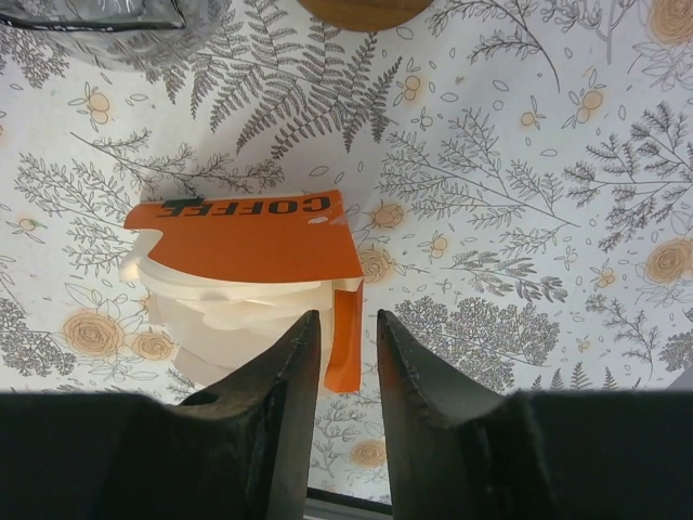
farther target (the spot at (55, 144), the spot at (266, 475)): The spot at (55, 144).
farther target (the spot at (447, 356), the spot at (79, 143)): The spot at (447, 356).
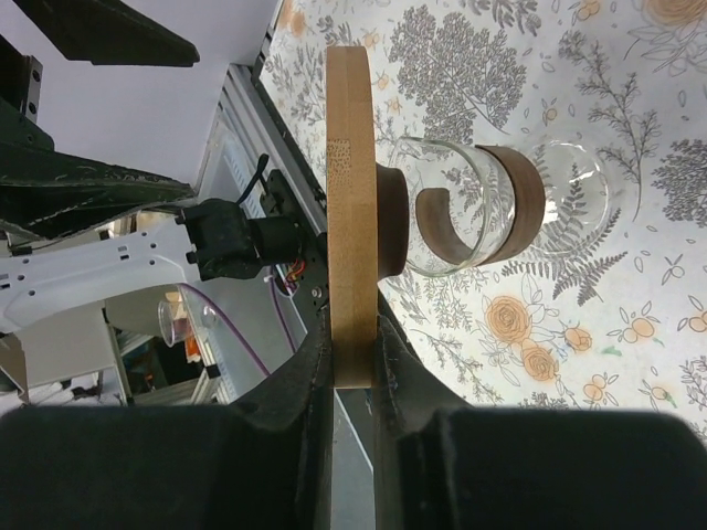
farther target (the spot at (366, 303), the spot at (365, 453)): The spot at (365, 453).
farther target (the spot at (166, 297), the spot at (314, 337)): The spot at (166, 297).
